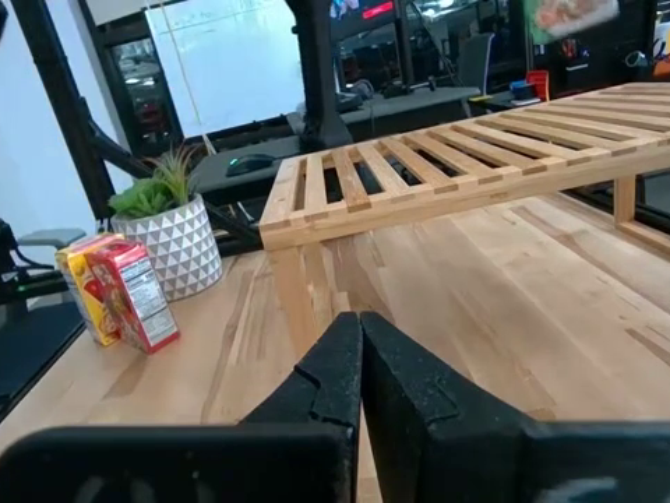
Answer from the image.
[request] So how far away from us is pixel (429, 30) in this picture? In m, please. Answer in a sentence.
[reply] Relative to the camera, pixel (429, 30) sits at a depth of 3.14 m.
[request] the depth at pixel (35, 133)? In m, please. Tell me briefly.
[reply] The image puts pixel (35, 133) at a depth of 2.31 m.
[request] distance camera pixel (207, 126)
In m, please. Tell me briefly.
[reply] Pixel (207, 126) appears at a camera distance of 2.97 m.
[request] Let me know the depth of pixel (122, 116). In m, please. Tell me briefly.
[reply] The camera depth at pixel (122, 116) is 3.03 m.
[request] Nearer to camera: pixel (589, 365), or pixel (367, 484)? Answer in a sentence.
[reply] Of pixel (589, 365) and pixel (367, 484), the lower depth value goes to pixel (367, 484).
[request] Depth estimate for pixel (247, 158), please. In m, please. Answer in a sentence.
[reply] The distance between the camera and pixel (247, 158) comes out to 1.19 m.
